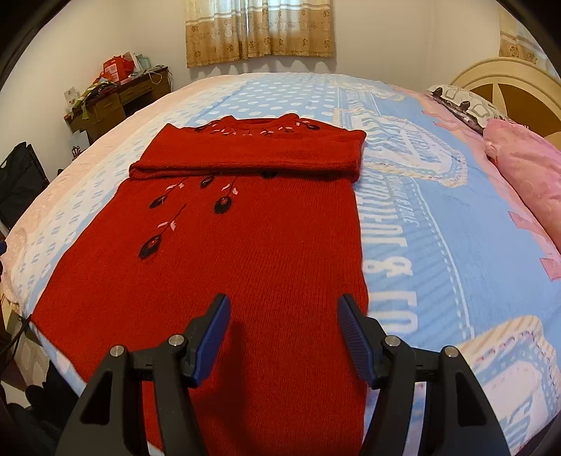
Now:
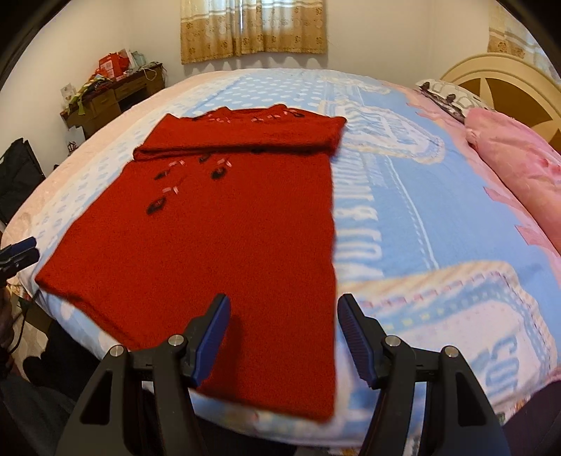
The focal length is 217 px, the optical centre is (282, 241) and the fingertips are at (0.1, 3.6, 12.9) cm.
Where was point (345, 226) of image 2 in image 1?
[377, 286]
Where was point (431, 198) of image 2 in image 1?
[463, 235]
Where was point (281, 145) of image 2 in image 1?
[297, 168]
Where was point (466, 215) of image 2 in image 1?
[497, 255]
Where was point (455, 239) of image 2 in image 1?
[489, 291]
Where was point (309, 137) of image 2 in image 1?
[328, 158]
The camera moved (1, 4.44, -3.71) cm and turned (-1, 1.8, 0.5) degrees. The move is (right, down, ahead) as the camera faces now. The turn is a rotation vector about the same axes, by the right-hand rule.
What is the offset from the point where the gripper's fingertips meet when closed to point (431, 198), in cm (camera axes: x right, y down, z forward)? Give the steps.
In image 1: (463, 235)
Lens distortion: too large to triangulate
Depth: about 22.5 cm
Right of the camera: about 19.2 cm
Down from the camera: about -5.6 cm
Offset = (right, down, depth) - fingertips = (19.2, -5.6, 22.5) - (0.1, 3.6, 12.9) = (19.1, -9.2, 9.6) cm
Is that point where the fingertips would close? no
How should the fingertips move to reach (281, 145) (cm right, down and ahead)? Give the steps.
In image 1: (297, 168)
Lens distortion: too large to triangulate
Depth: about 29.1 cm
Right of the camera: about 0.0 cm
Down from the camera: about -14.0 cm
Offset = (right, down, depth) - fingertips = (0.0, -14.0, 29.1) - (0.1, 3.6, 12.9) = (-0.1, -17.6, 16.2) cm
Is that point where the fingertips would close? no
